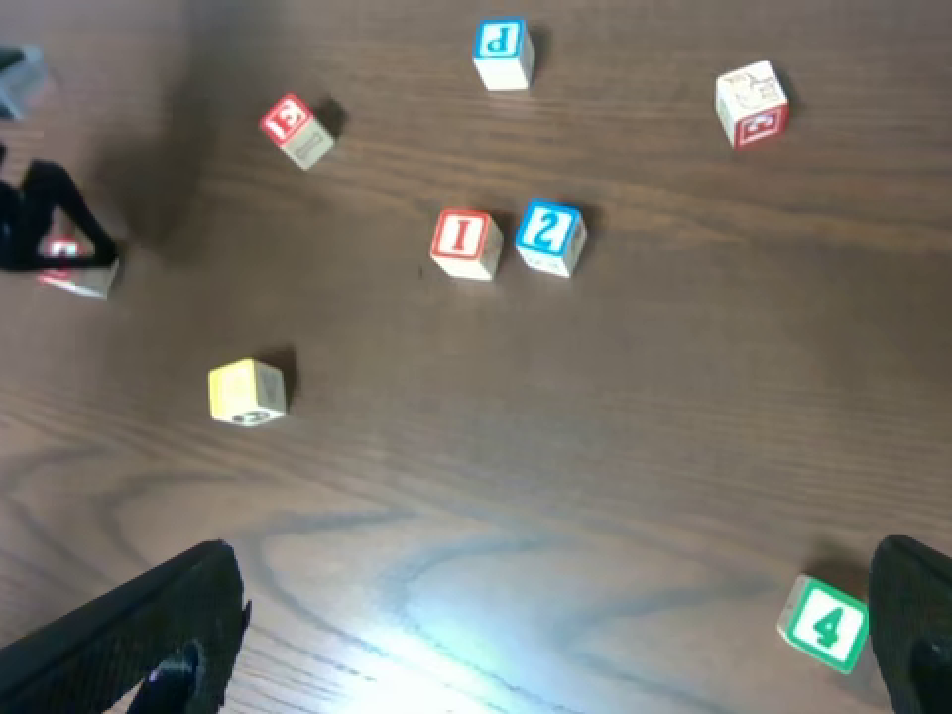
the cube @ column 752, row 106 axial distance ahead of gripper: 30.5 cm
in-plane offset from the gripper axis to the cube @ column 752, row 106: right 11.1 cm and up 4.9 cm
tool tip to the block @ column 504, row 46 along axis: 36.5 cm
the block @ column 504, row 46 lateral position vs fingertips: left 2.8 cm
